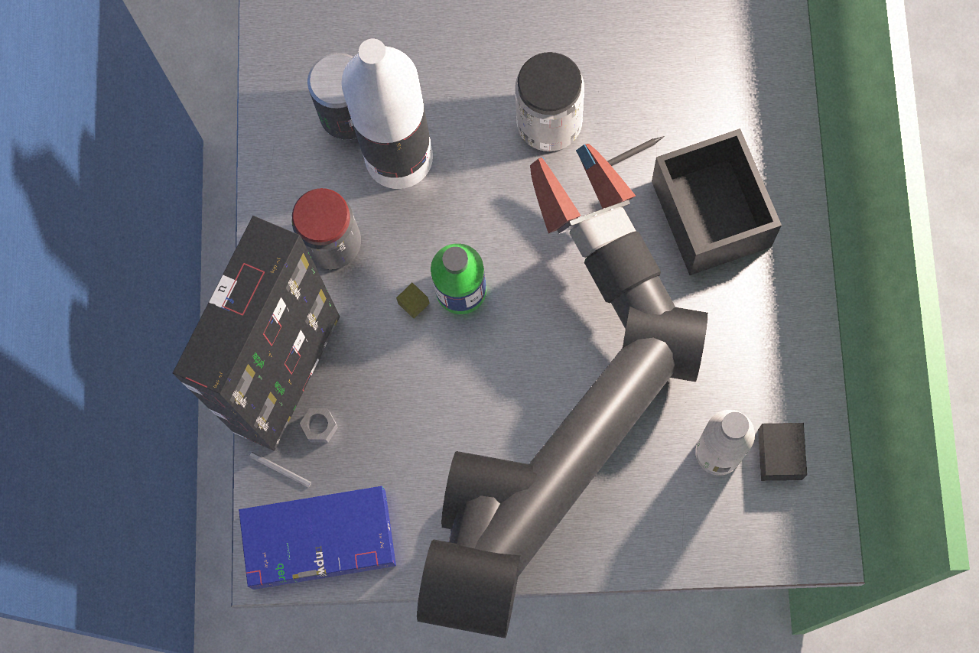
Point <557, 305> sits 1.88m from the camera.
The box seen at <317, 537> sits 1.78m from the camera.
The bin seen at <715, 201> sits 1.91m from the camera.
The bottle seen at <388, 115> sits 1.70m from the camera.
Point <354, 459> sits 1.84m from the camera.
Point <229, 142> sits 2.82m from the camera.
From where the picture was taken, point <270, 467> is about 1.84m away.
